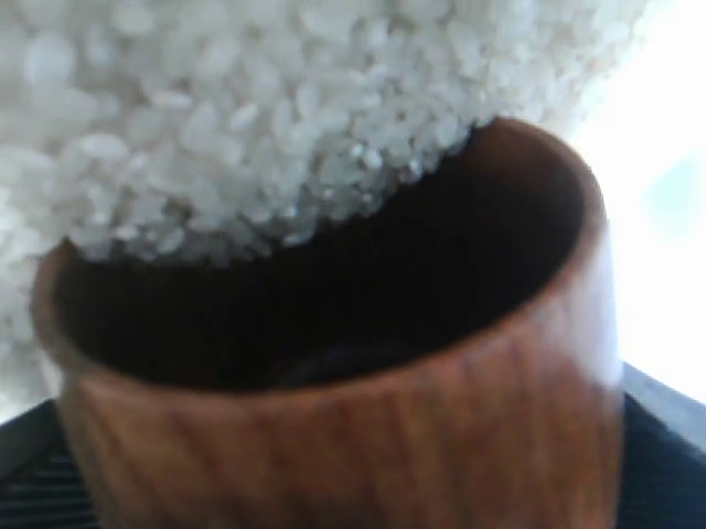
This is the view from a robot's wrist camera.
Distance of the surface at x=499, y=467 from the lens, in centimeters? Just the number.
6.3
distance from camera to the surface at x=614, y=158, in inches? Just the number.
9.2
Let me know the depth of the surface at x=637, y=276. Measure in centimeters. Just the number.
54.5
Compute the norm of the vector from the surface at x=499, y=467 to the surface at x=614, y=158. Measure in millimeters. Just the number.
205
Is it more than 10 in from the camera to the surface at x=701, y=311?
yes
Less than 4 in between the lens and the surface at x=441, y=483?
yes
